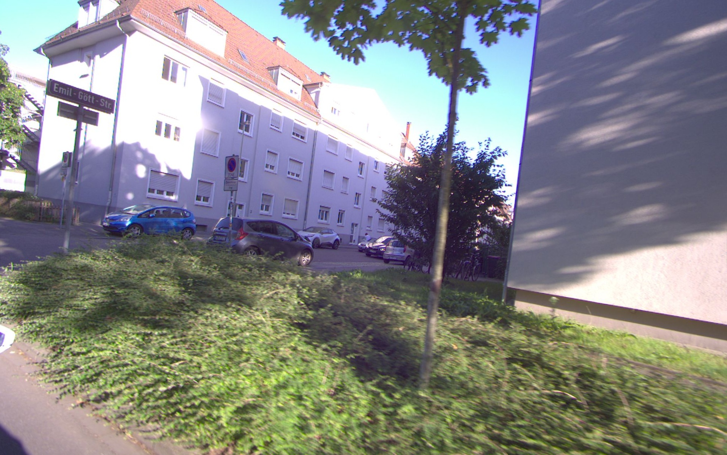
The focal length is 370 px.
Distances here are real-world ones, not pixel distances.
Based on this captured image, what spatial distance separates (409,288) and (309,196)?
23.0m

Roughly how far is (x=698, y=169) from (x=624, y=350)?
13.5ft

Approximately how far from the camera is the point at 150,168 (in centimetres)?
2038

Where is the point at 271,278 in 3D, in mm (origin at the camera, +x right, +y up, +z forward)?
(-1170, -488, 4683)

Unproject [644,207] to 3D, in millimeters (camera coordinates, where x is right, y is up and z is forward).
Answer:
(5781, 597, 7730)

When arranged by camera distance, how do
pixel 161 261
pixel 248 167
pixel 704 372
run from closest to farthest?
pixel 161 261 → pixel 704 372 → pixel 248 167

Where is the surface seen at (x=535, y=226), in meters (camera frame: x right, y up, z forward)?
(3.99, 0.24, 8.76)

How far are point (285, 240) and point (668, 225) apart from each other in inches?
402

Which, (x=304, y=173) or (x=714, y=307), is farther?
(x=304, y=173)

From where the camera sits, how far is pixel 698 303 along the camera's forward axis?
7.22 meters

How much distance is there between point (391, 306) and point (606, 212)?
16.6ft

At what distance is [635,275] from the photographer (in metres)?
7.75

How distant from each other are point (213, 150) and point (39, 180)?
38.4 ft

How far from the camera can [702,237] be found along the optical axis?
7.25 m

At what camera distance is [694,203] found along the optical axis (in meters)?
7.34

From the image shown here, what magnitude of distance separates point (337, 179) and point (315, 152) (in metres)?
3.97

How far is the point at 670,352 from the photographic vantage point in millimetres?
6210

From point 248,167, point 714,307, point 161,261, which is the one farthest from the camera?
point 248,167

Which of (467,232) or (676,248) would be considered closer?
(676,248)

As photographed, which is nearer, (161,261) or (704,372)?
(161,261)

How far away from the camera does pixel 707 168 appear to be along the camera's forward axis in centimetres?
727

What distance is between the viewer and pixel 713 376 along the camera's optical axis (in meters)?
5.18

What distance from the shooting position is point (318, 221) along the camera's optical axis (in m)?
33.0
